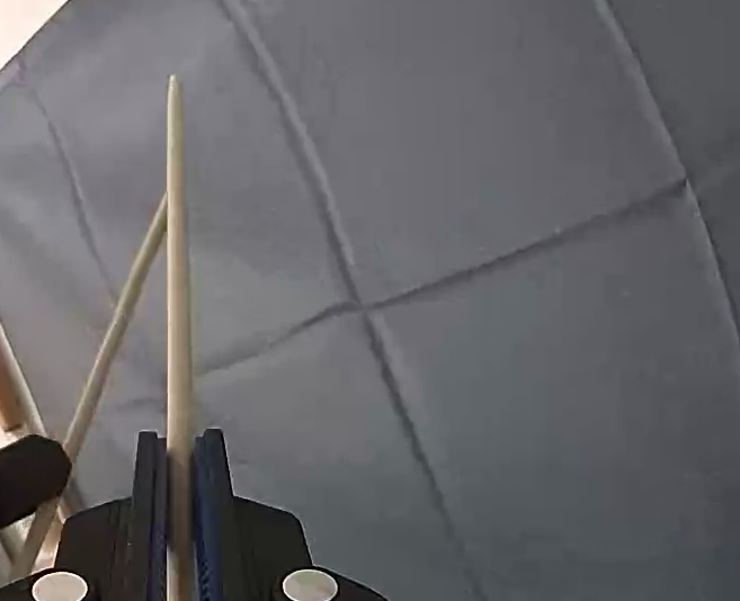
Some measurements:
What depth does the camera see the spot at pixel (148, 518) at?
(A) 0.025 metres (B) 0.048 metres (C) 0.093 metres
(C)
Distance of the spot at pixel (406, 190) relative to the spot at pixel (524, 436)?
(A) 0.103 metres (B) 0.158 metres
(B)
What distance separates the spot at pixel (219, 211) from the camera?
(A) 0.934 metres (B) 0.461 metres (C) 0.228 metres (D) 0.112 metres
(B)
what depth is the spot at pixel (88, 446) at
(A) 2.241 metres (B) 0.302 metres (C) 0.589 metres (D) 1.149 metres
(C)
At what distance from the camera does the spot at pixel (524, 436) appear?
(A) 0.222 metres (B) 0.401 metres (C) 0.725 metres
(B)
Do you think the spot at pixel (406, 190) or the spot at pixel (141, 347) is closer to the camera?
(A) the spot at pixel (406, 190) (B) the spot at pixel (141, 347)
(A)
